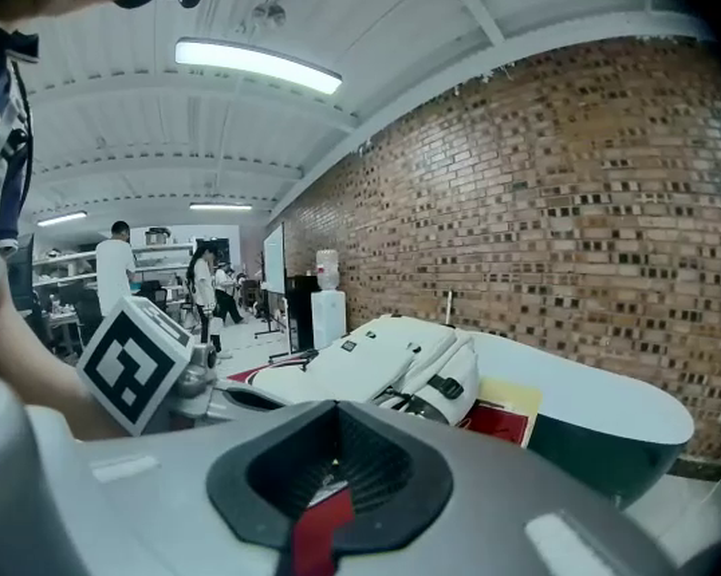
<question>Which is further off, the backpack at pixel column 373, row 354 or the surface at column 503, row 265?</question>
<answer>The surface at column 503, row 265</answer>
<question>Which has more distance from the camera: the surface at column 342, row 138 or the surface at column 485, row 319?</question>
<answer>The surface at column 342, row 138</answer>
<question>Could you estimate how much farther the surface at column 280, row 144 is from the camera than the surface at column 461, row 359? Report lengths in m.</question>
<answer>2.03 m</answer>
<question>Is the surface at column 211, row 149 more than 0.93 m from where the picture was taken?</question>
<answer>Yes</answer>
<question>How far apart, point to point, are the surface at column 485, row 319 and the backpack at pixel column 373, row 354? Report lengths in m.</question>
<answer>1.11 m</answer>
